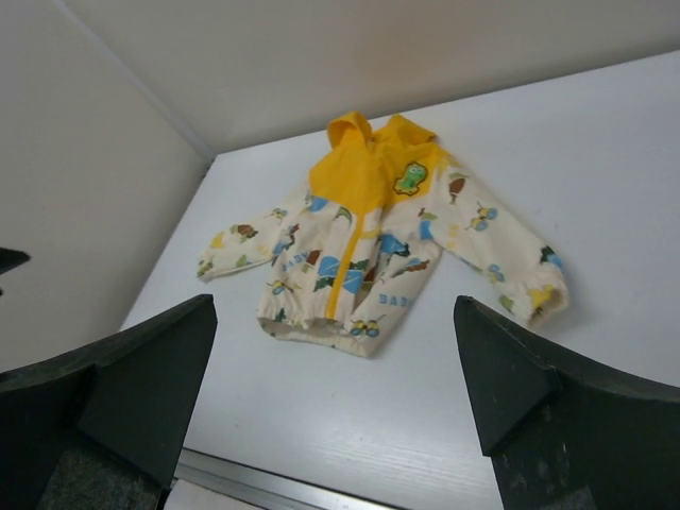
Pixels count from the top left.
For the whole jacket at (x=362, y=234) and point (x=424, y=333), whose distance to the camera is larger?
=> whole jacket at (x=362, y=234)
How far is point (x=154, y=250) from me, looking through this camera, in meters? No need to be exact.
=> 1.02
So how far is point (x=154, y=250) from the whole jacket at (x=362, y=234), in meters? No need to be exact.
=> 0.62
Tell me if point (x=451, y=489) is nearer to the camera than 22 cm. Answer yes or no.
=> No.
